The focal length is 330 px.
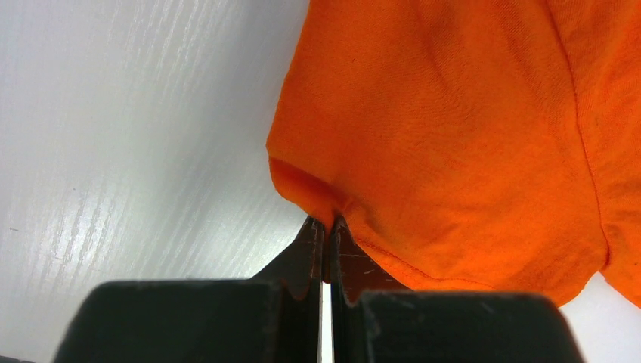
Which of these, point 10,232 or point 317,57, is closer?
point 317,57

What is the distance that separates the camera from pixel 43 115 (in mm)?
120

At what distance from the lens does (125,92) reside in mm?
117

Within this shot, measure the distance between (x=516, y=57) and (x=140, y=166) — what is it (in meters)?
0.151

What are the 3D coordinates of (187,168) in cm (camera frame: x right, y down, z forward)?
(-5.7, -0.5, 13.4)

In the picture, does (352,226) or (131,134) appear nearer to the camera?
(131,134)

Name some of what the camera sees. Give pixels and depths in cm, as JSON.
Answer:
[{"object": "orange t-shirt", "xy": [453, 113], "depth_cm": 12.7}]

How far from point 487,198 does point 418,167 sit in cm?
4.0

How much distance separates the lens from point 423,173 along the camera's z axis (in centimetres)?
14.0

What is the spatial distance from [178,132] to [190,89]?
0.73 inches

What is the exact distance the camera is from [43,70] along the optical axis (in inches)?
4.39

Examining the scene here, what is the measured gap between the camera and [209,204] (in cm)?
14.4

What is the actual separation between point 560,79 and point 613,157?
0.052 metres

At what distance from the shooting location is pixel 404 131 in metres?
0.129

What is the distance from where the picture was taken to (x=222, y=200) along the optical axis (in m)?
0.143

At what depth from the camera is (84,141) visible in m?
0.126

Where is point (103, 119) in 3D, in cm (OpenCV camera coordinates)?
(-8.4, -2.3, 12.2)

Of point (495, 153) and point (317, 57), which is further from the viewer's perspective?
point (495, 153)
